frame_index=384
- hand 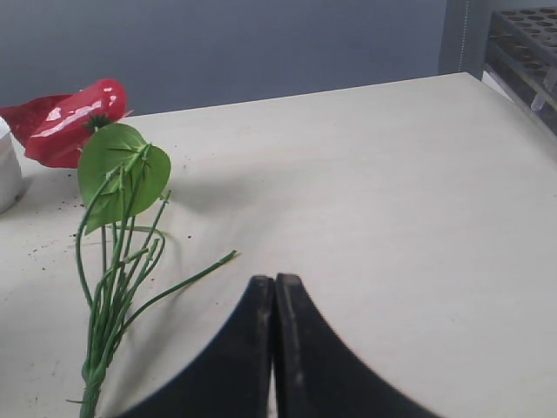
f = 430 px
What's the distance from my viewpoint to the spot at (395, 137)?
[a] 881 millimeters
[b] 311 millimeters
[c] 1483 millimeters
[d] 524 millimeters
d
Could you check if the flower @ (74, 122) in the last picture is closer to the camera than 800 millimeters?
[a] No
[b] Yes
b
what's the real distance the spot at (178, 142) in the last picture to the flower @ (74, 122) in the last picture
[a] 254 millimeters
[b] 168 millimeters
b
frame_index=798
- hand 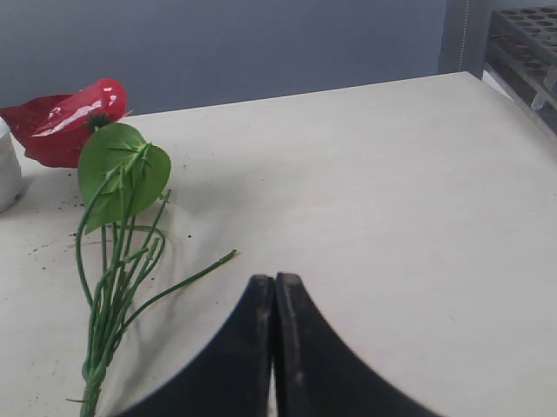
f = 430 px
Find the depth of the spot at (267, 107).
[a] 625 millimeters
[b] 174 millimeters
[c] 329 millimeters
a
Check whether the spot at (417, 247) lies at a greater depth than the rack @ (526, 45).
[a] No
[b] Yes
a
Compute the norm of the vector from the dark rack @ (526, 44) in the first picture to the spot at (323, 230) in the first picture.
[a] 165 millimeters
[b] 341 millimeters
b
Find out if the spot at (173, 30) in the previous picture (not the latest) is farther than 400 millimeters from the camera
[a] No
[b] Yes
b
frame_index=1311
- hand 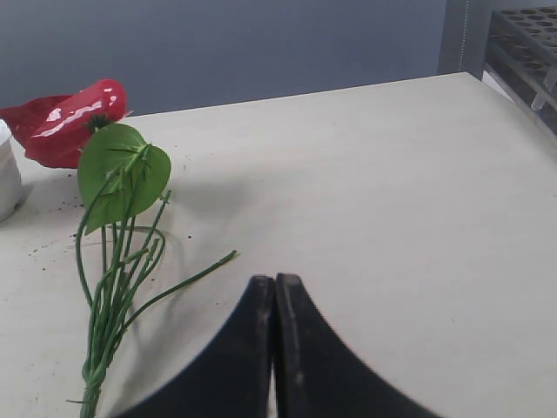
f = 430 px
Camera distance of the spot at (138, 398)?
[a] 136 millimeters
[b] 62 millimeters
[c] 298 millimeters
c
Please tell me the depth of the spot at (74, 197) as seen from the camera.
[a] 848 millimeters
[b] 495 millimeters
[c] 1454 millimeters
b
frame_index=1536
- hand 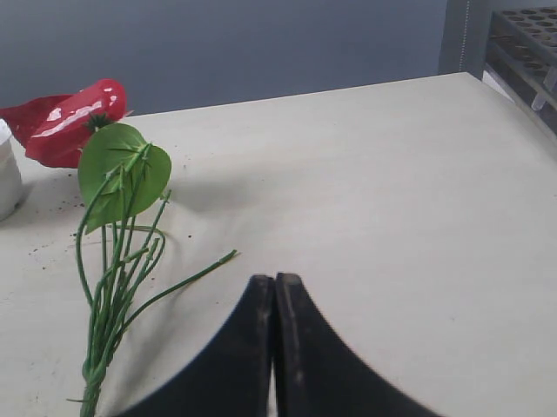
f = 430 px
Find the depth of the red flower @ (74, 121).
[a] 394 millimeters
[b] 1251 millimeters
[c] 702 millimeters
a
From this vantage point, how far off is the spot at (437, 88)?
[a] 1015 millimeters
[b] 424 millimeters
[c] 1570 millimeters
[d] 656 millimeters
d
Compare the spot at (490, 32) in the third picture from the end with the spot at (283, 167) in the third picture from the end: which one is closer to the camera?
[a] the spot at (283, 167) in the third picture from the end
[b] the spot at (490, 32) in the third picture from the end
a
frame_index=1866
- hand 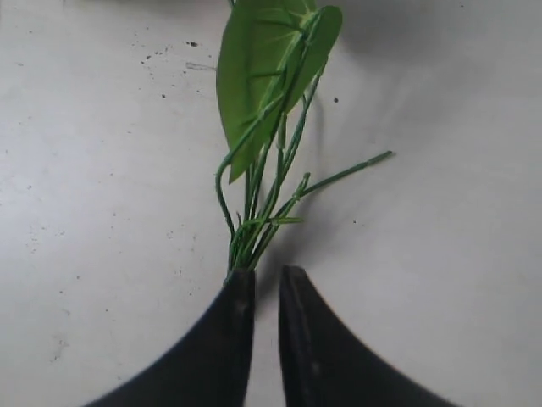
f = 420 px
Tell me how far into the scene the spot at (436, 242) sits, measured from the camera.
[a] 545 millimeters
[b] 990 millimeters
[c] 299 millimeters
c
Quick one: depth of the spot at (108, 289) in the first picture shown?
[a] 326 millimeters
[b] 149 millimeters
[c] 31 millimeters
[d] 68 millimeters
a
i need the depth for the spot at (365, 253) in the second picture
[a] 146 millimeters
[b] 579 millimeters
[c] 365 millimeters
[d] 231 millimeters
c
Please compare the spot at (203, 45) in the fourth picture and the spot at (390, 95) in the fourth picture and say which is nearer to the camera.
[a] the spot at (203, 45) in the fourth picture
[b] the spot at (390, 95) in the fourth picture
b
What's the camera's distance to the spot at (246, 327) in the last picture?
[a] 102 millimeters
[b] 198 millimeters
a
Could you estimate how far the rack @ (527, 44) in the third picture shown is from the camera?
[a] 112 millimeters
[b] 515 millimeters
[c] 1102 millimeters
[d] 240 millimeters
b
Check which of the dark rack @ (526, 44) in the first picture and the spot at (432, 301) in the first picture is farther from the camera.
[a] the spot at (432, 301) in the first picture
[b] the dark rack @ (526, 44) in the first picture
b
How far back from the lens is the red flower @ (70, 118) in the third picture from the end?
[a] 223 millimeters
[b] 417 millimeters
b
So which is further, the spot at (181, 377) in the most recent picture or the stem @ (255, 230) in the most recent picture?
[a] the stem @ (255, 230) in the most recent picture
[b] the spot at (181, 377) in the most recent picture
a
